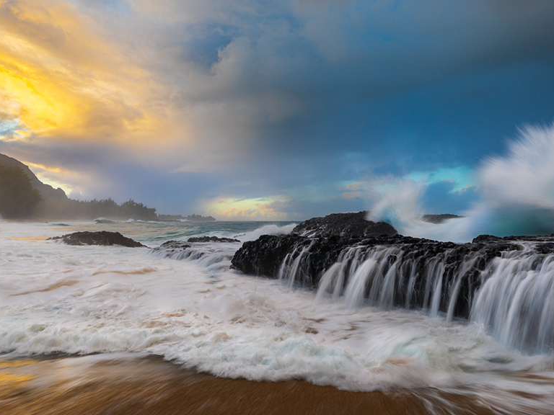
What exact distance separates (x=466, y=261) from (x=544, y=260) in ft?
2.39

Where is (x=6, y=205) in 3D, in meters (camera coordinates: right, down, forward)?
(-42.65, -0.21, 45.73)

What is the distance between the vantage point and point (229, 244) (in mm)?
11819

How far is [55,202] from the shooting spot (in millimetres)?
66332

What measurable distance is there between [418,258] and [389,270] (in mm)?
422

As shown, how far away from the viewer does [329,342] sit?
2.66 meters

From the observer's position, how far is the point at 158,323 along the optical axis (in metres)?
2.95

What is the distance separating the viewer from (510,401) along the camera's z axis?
159cm

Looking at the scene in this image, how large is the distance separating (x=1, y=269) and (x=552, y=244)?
375 inches

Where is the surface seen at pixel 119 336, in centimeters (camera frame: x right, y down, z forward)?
(-136, 112, 248)

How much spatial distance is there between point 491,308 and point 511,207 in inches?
221

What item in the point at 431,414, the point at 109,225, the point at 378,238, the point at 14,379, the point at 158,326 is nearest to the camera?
the point at 431,414

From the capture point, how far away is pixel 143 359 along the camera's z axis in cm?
210

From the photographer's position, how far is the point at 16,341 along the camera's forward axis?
238 centimetres

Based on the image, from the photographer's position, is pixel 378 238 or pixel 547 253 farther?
pixel 378 238

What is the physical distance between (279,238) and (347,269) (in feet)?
7.45

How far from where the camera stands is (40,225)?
36988 mm

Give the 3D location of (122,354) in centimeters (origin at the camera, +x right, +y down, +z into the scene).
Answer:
(-118, 113, 219)

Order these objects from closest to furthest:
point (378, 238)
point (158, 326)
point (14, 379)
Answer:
point (14, 379) < point (158, 326) < point (378, 238)

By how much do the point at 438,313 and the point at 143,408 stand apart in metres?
3.38

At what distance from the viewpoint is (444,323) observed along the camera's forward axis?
3.22 metres

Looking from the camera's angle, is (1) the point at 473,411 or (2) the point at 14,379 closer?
(1) the point at 473,411
